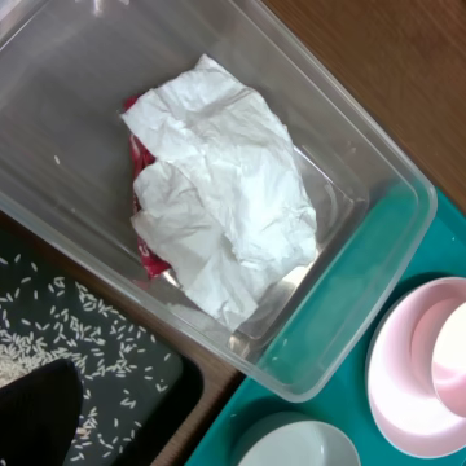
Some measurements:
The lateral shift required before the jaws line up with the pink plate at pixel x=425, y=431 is 15 cm to the right.
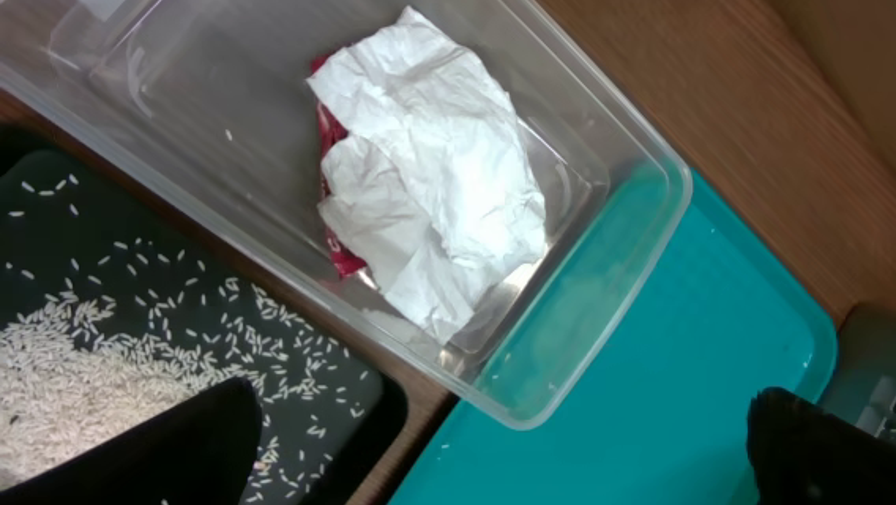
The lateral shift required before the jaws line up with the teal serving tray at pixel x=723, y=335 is 19 cm to the right.
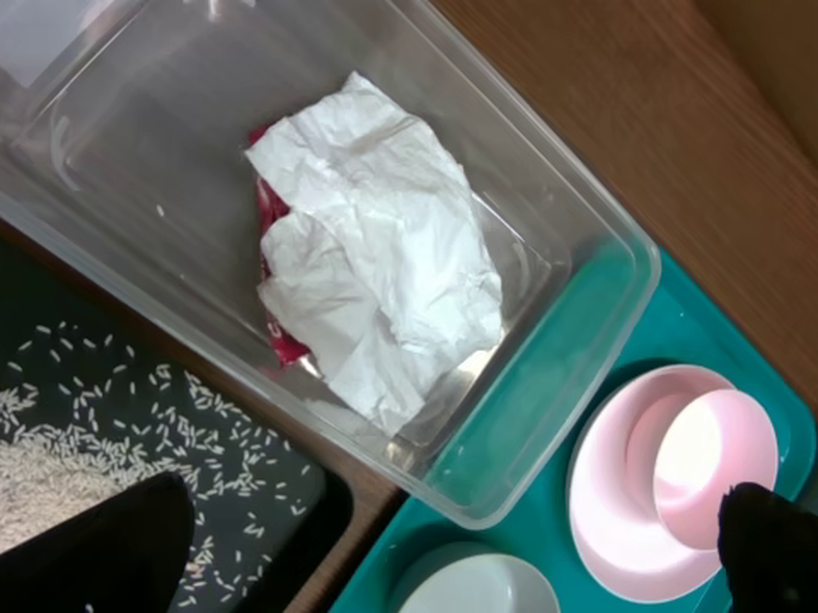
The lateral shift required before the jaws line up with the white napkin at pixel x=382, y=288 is 4 cm to the left.
